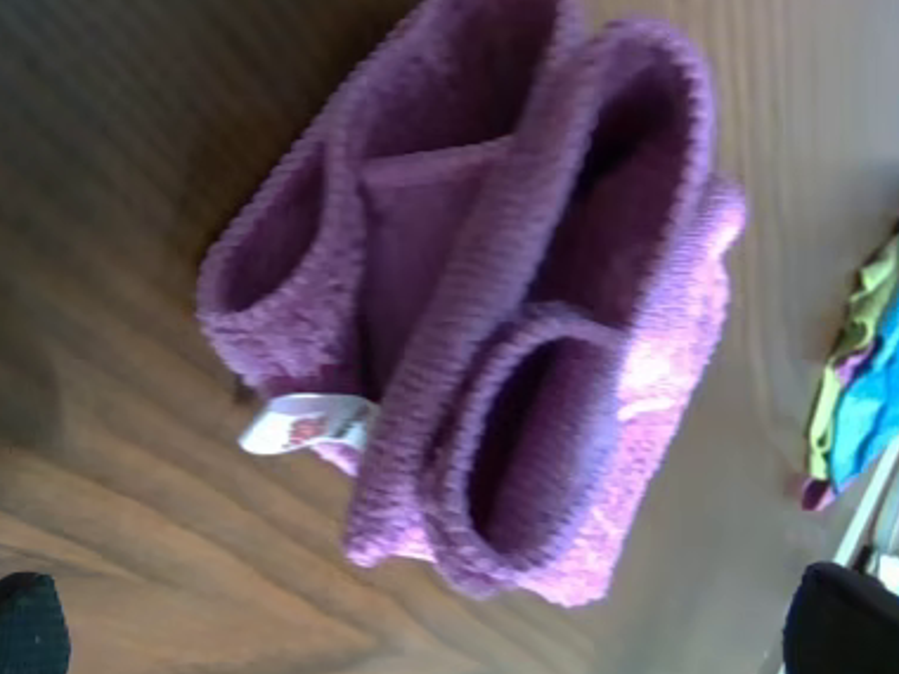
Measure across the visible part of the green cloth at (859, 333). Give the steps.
Real span ~ 19.9 cm
Endpoints: (808, 472), (897, 232)
Span in pixels = sqrt((897 - 808)**2 + (472 - 232)**2) = 256 px
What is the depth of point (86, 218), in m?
0.110
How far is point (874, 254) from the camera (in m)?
0.534
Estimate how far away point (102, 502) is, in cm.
12.9
